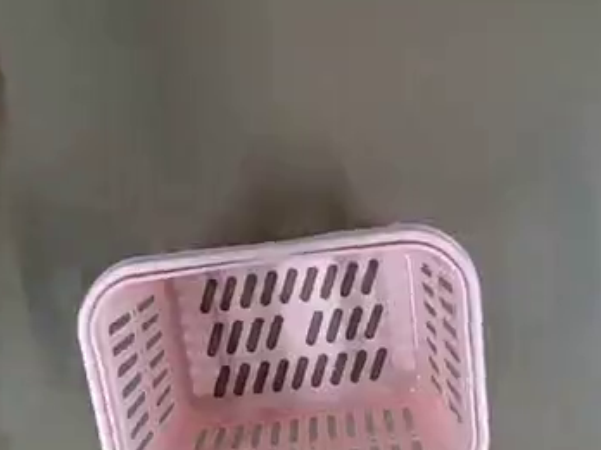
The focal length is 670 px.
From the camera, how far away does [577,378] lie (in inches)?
23.60

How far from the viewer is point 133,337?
52.4 centimetres

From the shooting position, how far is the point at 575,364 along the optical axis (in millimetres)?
598

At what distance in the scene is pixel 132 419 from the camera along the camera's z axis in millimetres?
493

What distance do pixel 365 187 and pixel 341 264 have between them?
0.072 metres

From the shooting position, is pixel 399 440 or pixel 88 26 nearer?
pixel 399 440

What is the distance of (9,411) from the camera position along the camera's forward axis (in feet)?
2.058

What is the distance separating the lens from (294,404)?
0.612 metres

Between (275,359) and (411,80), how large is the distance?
0.274 m

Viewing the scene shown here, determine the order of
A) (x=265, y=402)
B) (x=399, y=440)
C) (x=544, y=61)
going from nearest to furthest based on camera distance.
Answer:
(x=399, y=440) < (x=544, y=61) < (x=265, y=402)

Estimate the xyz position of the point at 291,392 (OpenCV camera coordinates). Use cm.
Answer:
(-0.9, 15.7, 61.4)

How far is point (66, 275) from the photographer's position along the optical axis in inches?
23.96

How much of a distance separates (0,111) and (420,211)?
37.5 cm

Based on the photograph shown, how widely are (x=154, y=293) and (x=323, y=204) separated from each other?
0.167 metres

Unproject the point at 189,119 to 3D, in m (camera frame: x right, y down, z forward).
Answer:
(-0.096, -0.089, 0.588)

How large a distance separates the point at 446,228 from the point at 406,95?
119 mm

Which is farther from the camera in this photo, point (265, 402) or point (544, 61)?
point (265, 402)

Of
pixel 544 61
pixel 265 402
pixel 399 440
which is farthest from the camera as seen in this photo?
pixel 265 402

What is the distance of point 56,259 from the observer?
607 millimetres

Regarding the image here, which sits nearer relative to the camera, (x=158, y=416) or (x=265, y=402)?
(x=158, y=416)

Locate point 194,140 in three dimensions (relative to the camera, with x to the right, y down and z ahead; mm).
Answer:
(-92, -72, 590)

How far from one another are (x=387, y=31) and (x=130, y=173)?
0.250 m

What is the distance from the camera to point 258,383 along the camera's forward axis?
24.16 inches
